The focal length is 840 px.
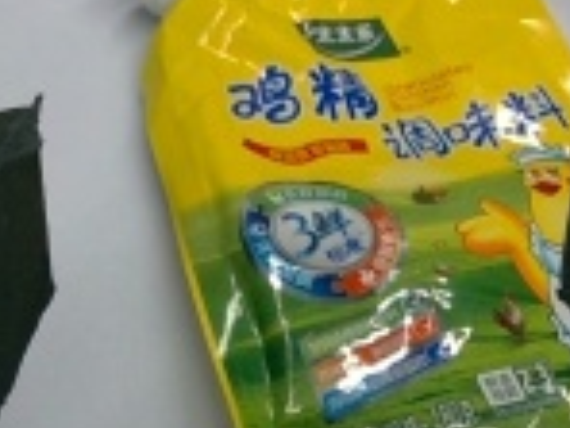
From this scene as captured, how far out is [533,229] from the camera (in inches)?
8.75

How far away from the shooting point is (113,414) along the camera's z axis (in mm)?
194

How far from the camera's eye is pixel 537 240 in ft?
0.720

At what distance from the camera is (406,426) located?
184 mm

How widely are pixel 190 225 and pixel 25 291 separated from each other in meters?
0.123

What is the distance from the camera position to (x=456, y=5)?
0.289 m

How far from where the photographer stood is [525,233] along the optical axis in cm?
22.1

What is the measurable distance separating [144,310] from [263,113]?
0.224 ft

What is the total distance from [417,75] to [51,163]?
0.385ft

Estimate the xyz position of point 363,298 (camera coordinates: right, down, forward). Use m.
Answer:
(0.019, 0.020, 0.202)

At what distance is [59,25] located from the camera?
0.878ft

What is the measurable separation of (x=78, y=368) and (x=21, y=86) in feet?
0.312

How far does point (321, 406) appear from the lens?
0.610 feet

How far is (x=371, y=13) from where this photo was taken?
0.933 feet

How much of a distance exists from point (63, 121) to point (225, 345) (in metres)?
0.092

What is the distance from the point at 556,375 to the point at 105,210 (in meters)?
0.122

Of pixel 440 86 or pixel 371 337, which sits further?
pixel 440 86

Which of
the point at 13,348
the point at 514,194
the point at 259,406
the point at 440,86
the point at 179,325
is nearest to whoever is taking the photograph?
the point at 13,348

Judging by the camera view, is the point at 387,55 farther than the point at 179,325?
Yes

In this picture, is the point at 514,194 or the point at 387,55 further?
the point at 387,55

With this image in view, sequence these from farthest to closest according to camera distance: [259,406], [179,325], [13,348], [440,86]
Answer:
[440,86] > [179,325] > [259,406] > [13,348]

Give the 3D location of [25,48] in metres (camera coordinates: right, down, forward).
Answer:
(-0.082, -0.052, 0.259)

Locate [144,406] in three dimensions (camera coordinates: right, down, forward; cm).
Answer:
(-3.3, 4.5, 19.7)
